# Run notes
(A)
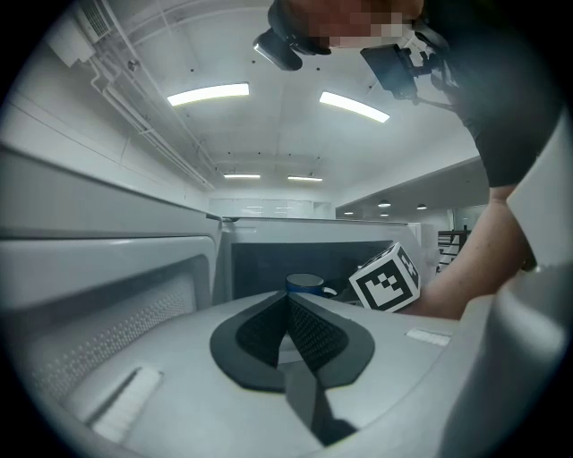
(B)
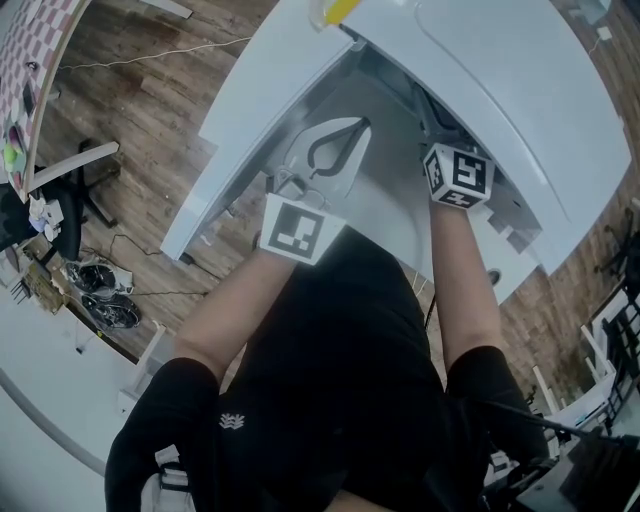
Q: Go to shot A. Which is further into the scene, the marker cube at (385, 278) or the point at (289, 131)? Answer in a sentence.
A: Comparing the marker cube at (385, 278) with the point at (289, 131), the object at greater depth is the point at (289, 131).
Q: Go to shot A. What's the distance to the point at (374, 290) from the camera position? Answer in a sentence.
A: The distance from the camera to the point at (374, 290) is 0.14 metres.
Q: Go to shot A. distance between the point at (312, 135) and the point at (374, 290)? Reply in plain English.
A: Straight-line distance, the point at (312, 135) to the point at (374, 290): 4.51 metres.
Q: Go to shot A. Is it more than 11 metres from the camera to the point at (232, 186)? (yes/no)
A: no
